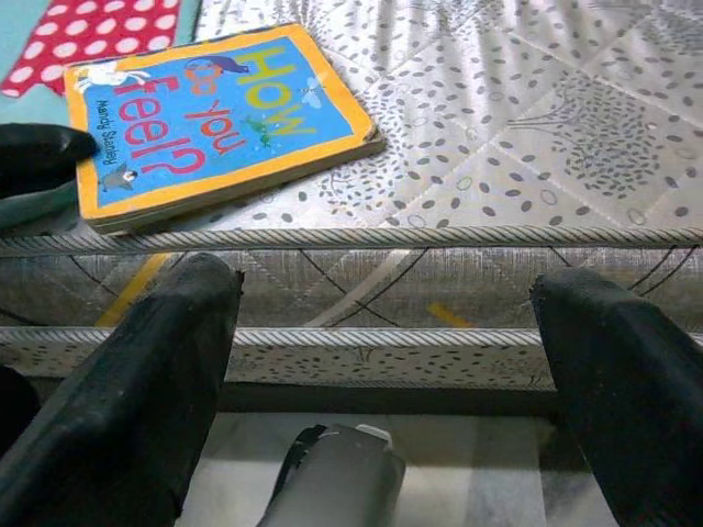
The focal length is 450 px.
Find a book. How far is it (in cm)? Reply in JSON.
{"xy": [214, 109], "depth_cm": 31.7}
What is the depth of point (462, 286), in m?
0.254
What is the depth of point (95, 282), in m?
0.273
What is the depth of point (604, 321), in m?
0.073
